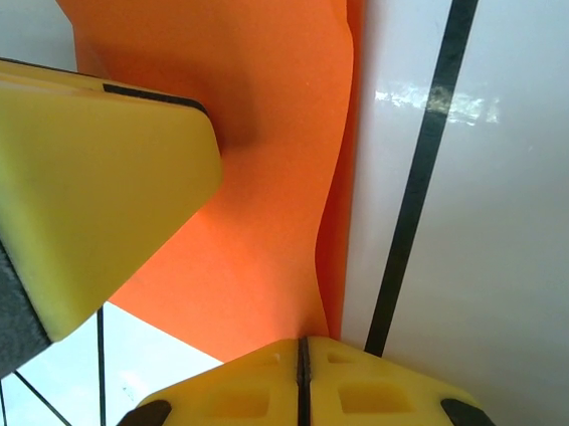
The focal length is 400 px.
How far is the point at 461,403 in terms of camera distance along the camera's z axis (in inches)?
2.39

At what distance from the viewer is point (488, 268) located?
67 mm

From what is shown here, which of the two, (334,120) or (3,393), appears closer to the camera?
(334,120)

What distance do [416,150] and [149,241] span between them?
0.049 metres

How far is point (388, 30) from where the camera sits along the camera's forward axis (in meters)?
0.068

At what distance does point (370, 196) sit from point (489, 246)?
2.3 cm

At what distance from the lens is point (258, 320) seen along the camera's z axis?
0.100m

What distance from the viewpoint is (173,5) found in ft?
0.294

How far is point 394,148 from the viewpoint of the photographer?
2.84 inches

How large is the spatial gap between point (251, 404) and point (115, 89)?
69mm

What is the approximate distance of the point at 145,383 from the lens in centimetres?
14.0

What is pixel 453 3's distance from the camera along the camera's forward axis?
2.43 inches

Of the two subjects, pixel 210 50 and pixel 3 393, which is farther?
pixel 3 393

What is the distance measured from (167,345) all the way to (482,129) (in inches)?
4.32

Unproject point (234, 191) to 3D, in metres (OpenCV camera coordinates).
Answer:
(-0.012, -0.005, 0.093)

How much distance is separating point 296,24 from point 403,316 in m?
0.060

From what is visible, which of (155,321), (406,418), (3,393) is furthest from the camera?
(3,393)

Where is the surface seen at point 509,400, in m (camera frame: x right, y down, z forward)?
(0.041, 0.034, 0.070)

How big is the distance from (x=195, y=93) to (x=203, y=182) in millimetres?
29

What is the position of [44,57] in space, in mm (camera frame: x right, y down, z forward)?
(-78, -51, 131)

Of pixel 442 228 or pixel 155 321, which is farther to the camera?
pixel 155 321

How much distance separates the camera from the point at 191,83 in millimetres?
93

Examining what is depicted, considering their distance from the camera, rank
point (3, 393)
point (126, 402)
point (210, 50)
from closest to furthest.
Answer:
point (210, 50) → point (126, 402) → point (3, 393)
